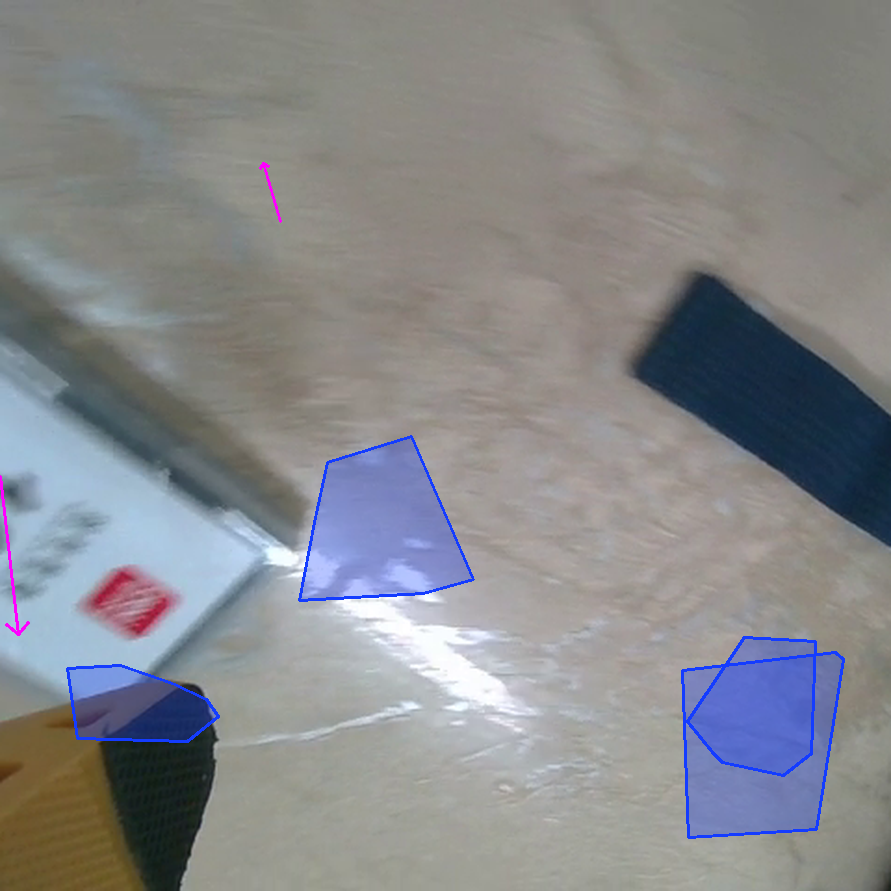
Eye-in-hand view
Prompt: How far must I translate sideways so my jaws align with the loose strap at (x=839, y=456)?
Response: 0.062 metres to the right

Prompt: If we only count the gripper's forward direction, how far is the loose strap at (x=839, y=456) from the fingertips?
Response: 0.079 metres

